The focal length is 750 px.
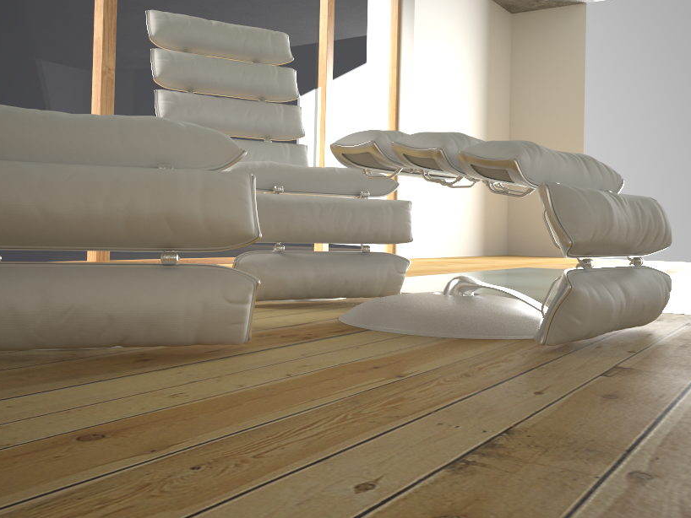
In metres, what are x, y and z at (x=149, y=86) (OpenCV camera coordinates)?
(-1.00, -0.88, 3.74)

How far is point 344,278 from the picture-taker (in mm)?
2073

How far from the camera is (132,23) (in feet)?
11.9

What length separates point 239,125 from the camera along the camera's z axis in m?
2.59

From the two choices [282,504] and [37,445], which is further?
[37,445]

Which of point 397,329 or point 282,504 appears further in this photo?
point 397,329

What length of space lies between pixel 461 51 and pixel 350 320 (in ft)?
17.6

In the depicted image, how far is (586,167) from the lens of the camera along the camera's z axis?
1.63 m

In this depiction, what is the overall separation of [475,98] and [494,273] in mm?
3302

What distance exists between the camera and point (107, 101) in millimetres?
3496

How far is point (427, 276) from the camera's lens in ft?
11.7

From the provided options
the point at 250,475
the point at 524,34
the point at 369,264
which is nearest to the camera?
the point at 250,475

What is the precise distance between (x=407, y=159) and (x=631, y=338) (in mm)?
587

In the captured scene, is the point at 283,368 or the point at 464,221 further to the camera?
the point at 464,221

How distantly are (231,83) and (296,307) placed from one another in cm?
102

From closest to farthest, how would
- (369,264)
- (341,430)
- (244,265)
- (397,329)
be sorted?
(341,430) → (397,329) → (244,265) → (369,264)

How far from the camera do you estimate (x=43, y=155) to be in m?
1.18

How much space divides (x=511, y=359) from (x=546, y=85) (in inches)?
260

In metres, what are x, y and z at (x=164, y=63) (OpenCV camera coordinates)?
(-0.62, -0.66, 2.49)

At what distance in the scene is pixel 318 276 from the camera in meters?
2.03

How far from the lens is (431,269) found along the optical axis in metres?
4.23

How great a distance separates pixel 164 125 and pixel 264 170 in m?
0.75

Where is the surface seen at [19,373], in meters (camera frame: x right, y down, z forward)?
(-0.45, 0.16, 1.02)
